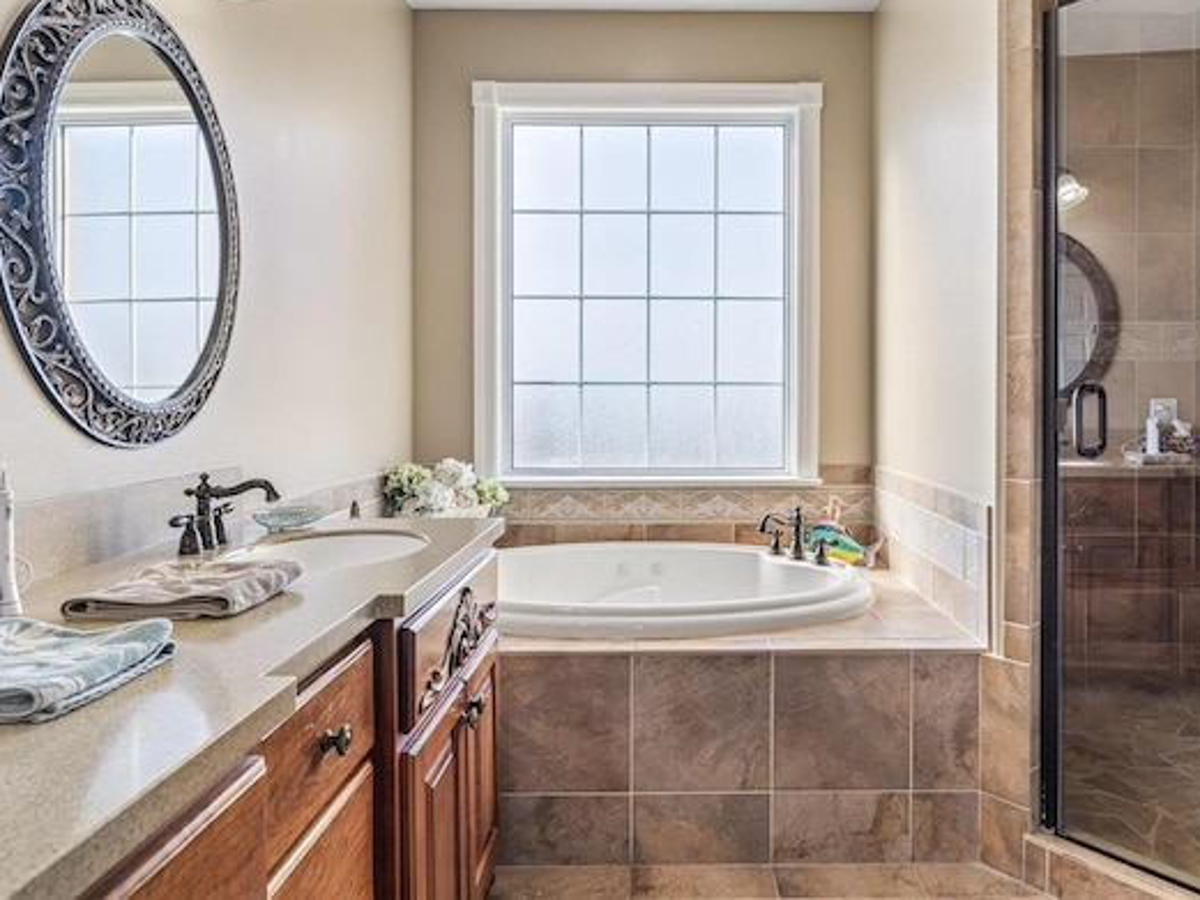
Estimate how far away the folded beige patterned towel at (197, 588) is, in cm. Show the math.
Edge pixels: (67, 599), (286, 591)
Physical span ~ 28.7 cm
Apparent span = sqrt((286 - 67)**2 + (599 - 591)**2) = 219 px
Focal length ~ 800 px
Depth = focal length * physical span / apparent span = 800 * 28.7 / 219 = 104.8 cm
